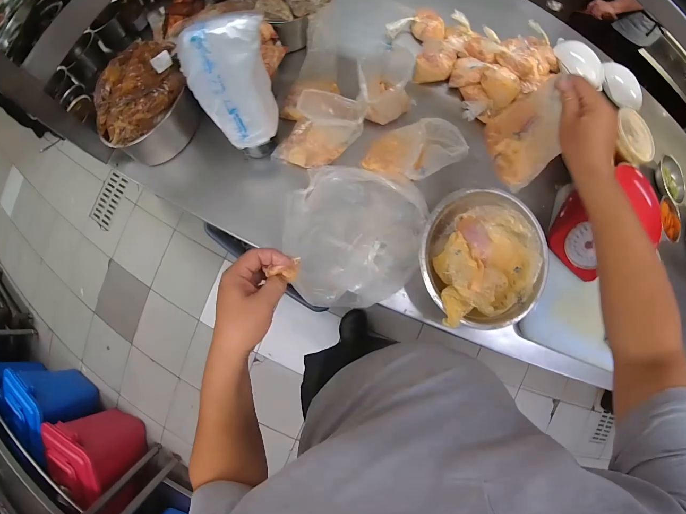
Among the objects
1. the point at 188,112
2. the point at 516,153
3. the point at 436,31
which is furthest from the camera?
the point at 436,31

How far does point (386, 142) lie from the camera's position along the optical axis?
1.713 ft

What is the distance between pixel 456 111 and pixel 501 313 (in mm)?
429

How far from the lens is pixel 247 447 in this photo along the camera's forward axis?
34.3 cm

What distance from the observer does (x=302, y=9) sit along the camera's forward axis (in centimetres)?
48.4

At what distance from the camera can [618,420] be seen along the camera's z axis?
0.703 ft

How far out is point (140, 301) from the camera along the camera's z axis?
1420 millimetres

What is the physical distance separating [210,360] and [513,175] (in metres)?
0.469

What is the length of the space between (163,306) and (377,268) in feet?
4.361

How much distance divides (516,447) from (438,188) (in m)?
0.458

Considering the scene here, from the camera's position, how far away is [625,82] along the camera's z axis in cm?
57.0

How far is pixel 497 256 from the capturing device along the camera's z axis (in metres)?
0.557

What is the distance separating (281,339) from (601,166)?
1.417 metres

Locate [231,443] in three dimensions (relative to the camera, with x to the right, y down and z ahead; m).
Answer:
(-0.141, 0.217, 0.327)

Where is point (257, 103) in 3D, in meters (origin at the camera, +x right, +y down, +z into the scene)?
(-0.123, -0.205, 0.402)

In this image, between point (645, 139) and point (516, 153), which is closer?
point (516, 153)

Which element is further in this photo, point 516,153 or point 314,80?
point 314,80

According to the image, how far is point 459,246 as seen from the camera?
503 millimetres

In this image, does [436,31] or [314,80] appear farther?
[436,31]

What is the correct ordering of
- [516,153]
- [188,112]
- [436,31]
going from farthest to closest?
[436,31] > [188,112] > [516,153]

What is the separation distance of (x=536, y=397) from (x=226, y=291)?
168.2 cm

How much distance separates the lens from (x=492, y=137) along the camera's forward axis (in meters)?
0.421

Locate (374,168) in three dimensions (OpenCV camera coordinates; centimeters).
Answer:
(5.3, -15.4, 55.5)
